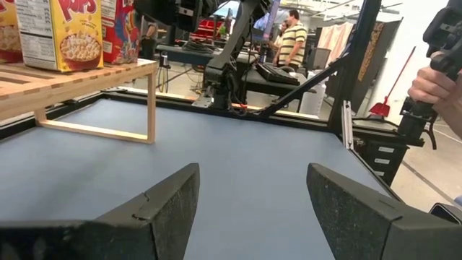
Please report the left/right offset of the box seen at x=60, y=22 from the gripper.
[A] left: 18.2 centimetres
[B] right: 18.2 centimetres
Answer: A
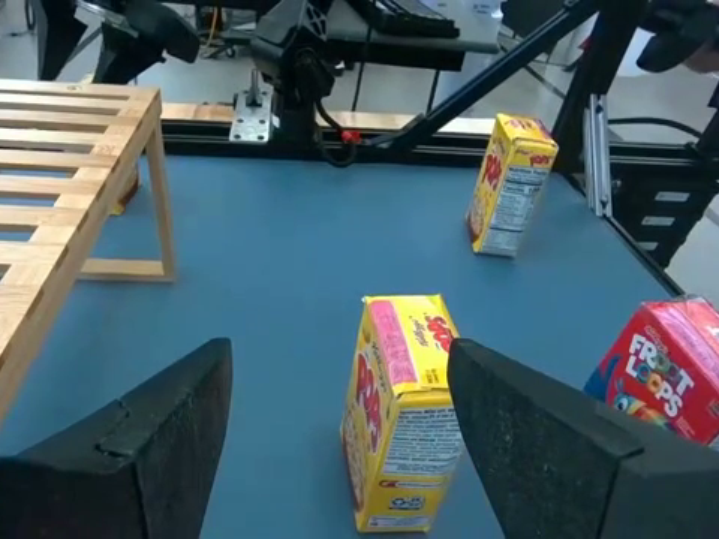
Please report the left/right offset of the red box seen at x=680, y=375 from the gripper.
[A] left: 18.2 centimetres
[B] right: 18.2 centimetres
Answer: B
